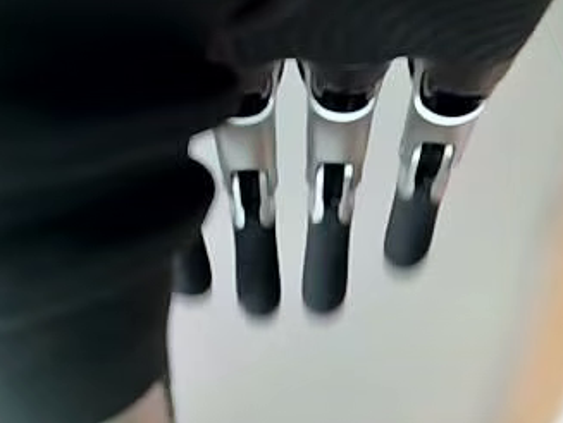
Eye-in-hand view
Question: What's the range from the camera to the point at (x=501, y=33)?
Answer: 8.6 centimetres

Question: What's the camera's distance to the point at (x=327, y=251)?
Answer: 17.0 centimetres

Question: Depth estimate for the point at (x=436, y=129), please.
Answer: 13.2 centimetres

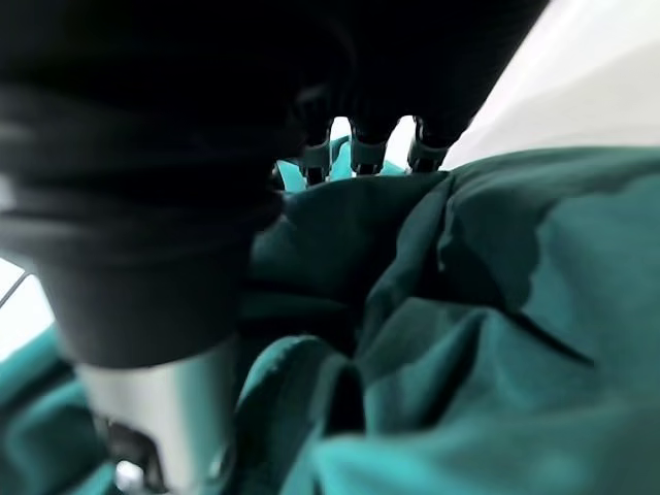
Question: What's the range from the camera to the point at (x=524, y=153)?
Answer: 12.6 centimetres

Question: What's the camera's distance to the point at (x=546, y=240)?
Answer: 9.9 centimetres

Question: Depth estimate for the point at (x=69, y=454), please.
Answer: 9.1 centimetres

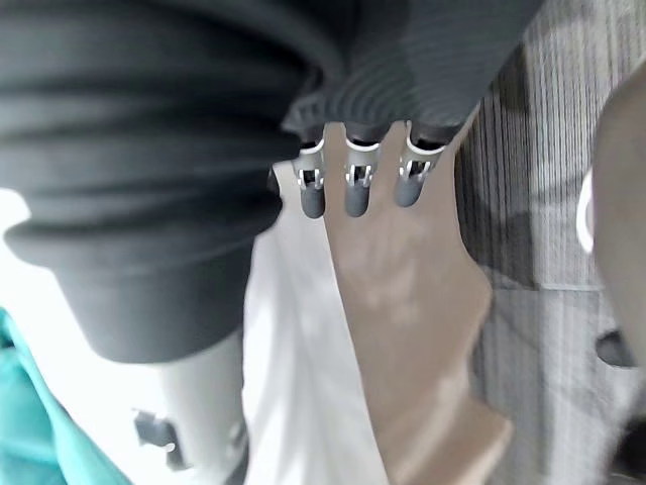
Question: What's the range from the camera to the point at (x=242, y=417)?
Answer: 9.3 centimetres

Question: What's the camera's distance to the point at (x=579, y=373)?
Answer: 52.8 centimetres

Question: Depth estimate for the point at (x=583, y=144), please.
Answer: 46.6 centimetres

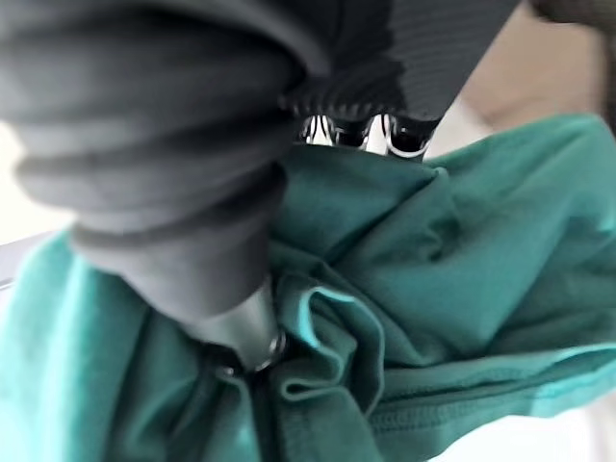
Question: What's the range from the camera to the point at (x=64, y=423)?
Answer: 6.2 centimetres

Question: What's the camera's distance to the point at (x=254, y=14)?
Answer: 4.4 centimetres

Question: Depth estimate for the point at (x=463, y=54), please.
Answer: 6.3 centimetres

